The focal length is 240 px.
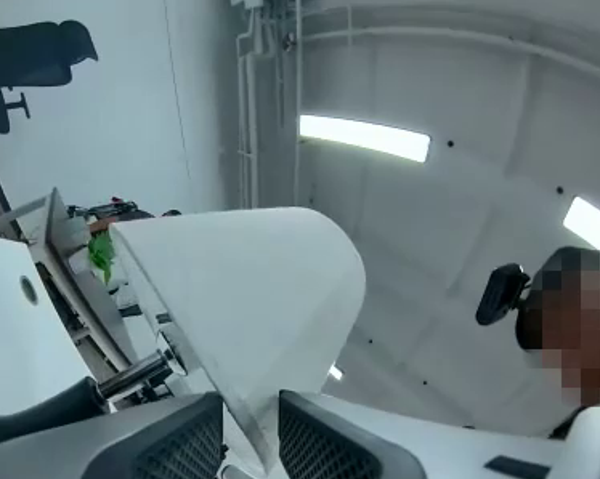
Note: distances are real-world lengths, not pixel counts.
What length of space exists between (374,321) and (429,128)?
2.639 metres

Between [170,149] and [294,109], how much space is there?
1.594 meters

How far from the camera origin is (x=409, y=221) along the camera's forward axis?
2799 mm

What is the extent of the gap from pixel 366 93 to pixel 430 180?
1.139 metres

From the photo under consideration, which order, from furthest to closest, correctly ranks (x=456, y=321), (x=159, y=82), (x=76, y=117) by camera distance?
(x=456, y=321) > (x=159, y=82) > (x=76, y=117)

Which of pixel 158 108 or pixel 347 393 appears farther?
pixel 347 393

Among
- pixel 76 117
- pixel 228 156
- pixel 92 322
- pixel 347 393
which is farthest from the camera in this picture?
pixel 347 393

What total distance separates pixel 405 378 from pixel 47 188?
208.93 inches

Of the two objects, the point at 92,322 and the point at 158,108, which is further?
the point at 158,108

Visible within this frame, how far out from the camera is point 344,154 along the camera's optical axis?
3097 millimetres

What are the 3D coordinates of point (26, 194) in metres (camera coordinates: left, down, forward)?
(2.652, -0.568, 1.485)

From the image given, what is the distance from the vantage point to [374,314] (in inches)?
139.69

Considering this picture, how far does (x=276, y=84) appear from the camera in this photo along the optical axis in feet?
8.844

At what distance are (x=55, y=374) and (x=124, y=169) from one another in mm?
2685

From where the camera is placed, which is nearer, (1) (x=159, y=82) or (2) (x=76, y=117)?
(2) (x=76, y=117)

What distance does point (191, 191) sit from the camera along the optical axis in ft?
9.735

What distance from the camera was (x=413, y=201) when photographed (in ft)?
8.857

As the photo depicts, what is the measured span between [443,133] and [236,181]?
261.7 cm

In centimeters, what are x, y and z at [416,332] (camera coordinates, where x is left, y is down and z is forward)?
(-162.1, 121.3, 311.0)

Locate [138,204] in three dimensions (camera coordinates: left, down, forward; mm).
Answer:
(1889, -474, 2487)

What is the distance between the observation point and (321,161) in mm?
3358

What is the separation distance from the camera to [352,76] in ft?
8.348

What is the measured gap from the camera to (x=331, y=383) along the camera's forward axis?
4618 mm
